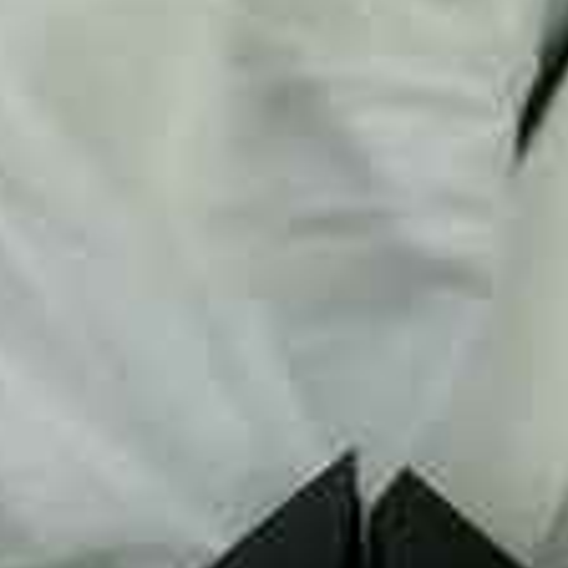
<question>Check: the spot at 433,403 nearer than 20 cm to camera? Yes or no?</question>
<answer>No.</answer>
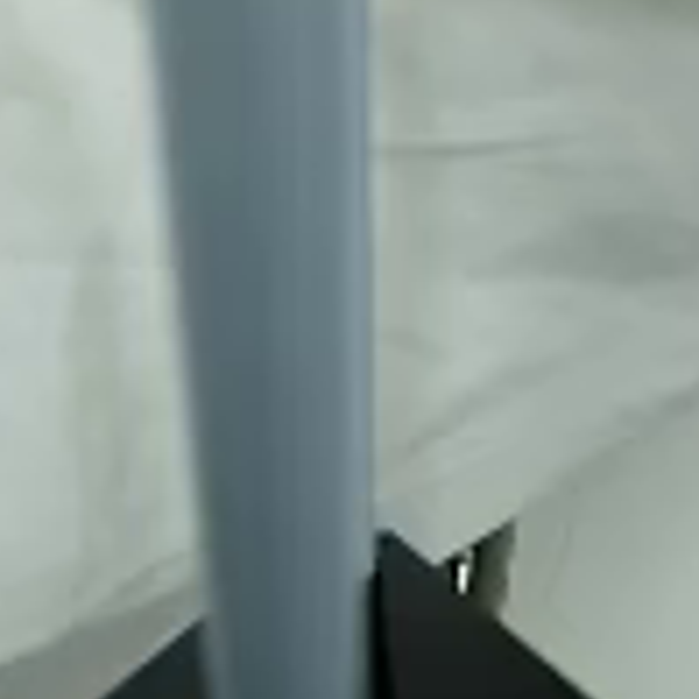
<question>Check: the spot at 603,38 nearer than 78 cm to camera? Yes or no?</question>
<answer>Yes.</answer>
